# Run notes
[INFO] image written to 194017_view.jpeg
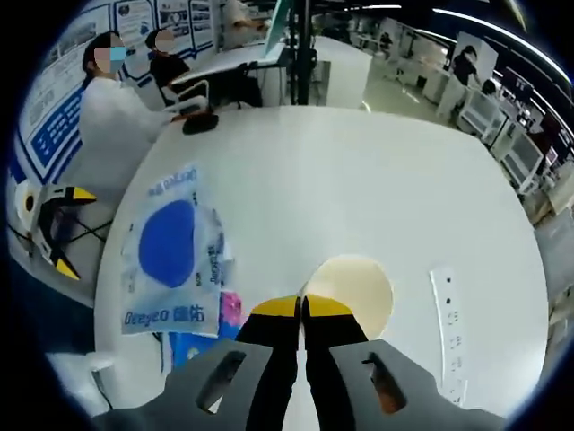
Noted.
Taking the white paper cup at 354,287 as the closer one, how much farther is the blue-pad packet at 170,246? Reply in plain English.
The blue-pad packet at 170,246 sits 40 mm further back.
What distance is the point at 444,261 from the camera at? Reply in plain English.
Its depth is about 226 mm.
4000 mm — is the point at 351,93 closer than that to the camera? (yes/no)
Yes
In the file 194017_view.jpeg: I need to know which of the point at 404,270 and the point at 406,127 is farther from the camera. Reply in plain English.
the point at 406,127
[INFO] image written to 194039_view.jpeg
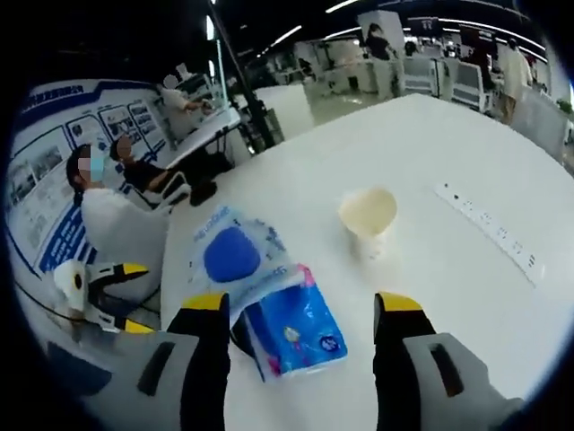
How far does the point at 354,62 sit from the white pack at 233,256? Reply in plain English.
About 4794 mm.
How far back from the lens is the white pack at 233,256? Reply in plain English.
Roughly 225 mm from the viewpoint.
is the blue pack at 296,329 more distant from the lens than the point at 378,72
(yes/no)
No
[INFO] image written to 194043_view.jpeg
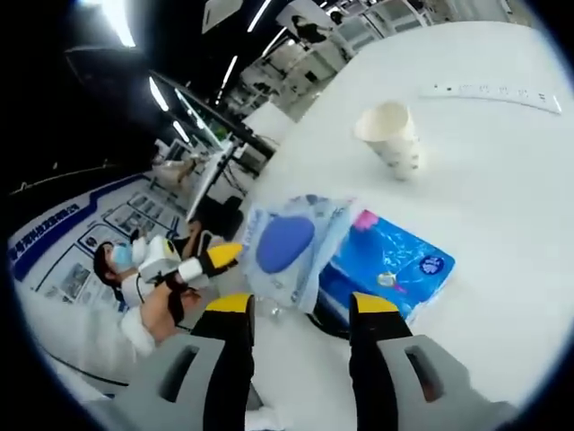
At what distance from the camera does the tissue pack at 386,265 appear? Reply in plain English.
About 151 mm from the camera.
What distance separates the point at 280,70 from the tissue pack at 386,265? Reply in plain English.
5291 mm
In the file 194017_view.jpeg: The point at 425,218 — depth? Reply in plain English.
That's 270 mm.
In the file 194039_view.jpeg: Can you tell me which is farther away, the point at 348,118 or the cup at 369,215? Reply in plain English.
That would be the point at 348,118.
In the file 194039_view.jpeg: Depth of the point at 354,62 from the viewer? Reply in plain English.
3238 mm or so.
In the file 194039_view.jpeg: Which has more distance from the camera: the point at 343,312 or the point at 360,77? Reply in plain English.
The point at 360,77, it's more distant.
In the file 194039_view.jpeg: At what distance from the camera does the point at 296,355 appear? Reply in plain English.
About 146 mm.
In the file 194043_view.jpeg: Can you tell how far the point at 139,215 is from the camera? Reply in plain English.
That's 2719 mm.
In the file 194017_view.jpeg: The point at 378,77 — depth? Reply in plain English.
About 3072 mm.
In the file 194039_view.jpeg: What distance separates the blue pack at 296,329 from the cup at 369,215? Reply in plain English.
Somewhere around 150 mm.
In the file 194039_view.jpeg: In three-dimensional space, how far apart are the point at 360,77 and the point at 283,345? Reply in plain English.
Just about 4487 mm.
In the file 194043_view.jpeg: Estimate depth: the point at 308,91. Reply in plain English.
3847 mm or so.
